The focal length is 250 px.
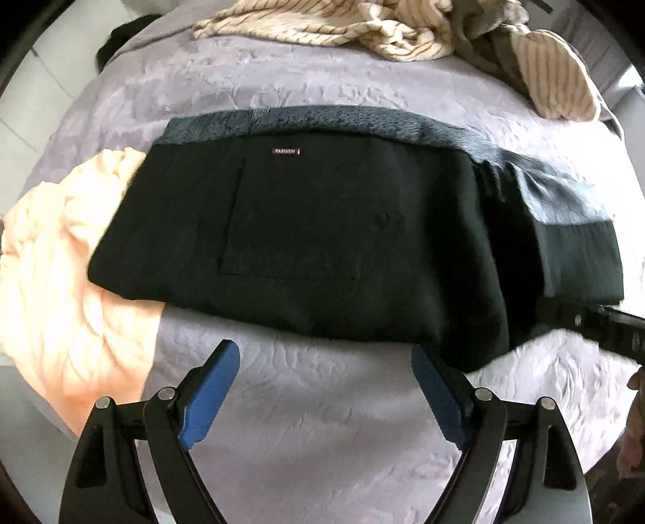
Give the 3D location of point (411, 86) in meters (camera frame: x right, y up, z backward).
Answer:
(0.105, 0.227, -0.223)

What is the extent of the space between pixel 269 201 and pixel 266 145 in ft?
0.18

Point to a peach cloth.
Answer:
[60,282]

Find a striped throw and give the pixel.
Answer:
(343, 24)

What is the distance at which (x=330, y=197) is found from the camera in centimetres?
18.2

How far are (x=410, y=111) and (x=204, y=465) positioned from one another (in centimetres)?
38.9

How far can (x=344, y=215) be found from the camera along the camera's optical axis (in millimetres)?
179

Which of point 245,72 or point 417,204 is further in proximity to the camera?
point 245,72

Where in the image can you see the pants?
(322,225)

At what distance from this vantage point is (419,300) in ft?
0.54

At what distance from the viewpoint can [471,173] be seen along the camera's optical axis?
18.6cm

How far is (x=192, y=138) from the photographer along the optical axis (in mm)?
188

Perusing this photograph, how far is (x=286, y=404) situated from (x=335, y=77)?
326mm

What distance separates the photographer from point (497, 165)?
184 millimetres

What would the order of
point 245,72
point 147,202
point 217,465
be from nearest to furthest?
point 217,465 → point 147,202 → point 245,72

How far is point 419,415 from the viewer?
6.15 inches

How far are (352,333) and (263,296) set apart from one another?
64mm

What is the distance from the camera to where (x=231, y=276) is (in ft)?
0.55

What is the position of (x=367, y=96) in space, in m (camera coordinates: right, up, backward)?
(0.046, 0.190, -0.214)
